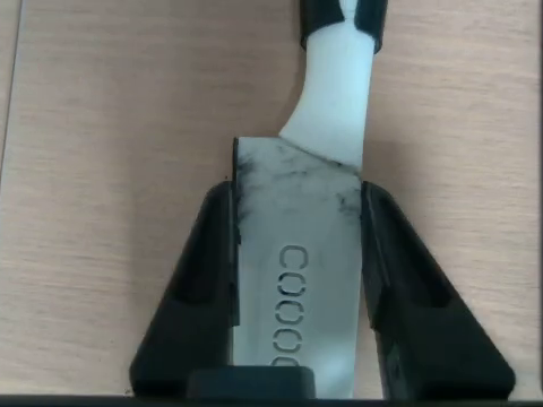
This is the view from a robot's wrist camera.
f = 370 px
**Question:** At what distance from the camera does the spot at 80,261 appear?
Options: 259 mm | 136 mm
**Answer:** 136 mm

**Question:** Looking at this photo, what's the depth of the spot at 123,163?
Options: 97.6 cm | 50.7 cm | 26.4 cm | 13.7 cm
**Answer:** 13.7 cm

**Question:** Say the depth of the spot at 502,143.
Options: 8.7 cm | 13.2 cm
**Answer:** 13.2 cm

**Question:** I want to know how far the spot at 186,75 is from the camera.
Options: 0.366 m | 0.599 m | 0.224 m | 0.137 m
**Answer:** 0.137 m

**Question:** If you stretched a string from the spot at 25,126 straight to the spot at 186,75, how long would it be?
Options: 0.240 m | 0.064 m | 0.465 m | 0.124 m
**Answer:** 0.064 m

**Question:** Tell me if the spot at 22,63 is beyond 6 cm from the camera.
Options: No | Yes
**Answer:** Yes

